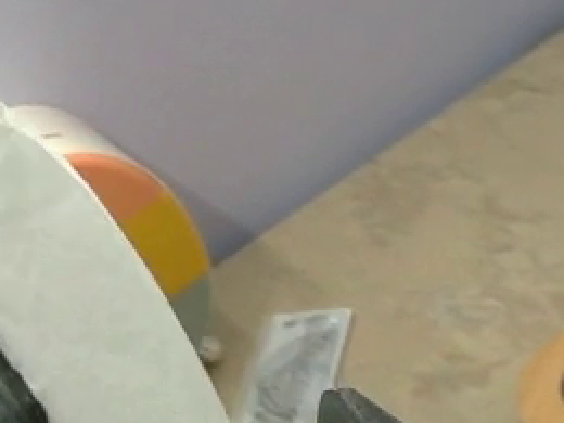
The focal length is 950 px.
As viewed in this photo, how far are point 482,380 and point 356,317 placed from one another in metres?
0.133

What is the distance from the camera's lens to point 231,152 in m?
0.939

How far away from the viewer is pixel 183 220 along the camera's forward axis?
2.435 ft

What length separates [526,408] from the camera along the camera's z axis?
2.109 ft

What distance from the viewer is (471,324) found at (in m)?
0.753

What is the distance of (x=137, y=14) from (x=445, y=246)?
334 millimetres

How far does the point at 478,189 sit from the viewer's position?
878 mm

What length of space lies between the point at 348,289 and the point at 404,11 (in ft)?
0.993

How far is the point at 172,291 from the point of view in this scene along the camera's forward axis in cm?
75.2

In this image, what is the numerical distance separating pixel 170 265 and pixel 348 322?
0.160 meters

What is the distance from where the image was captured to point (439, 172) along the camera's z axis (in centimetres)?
91.8

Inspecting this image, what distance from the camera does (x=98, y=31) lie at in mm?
826

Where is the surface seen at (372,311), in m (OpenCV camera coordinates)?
(0.072, 0.085, 0.804)

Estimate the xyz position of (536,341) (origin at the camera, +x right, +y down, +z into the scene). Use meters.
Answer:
(0.183, 0.097, 0.719)

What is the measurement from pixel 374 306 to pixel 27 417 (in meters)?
0.573

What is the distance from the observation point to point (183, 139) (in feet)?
2.975

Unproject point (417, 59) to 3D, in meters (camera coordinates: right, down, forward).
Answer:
(0.131, -0.150, 1.004)

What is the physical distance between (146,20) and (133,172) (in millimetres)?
193
